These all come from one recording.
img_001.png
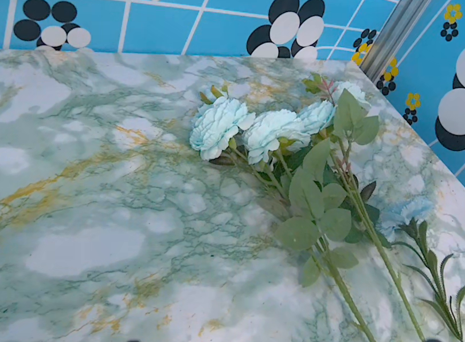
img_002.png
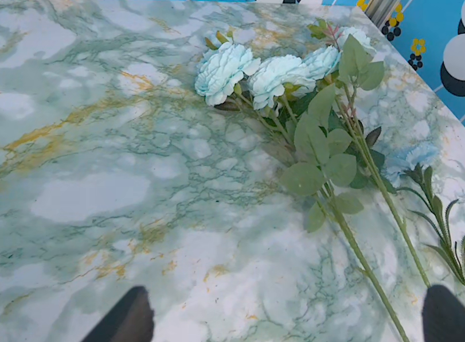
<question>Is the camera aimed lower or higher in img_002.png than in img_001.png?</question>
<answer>Lower.</answer>
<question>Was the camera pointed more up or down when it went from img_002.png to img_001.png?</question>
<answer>Up.</answer>
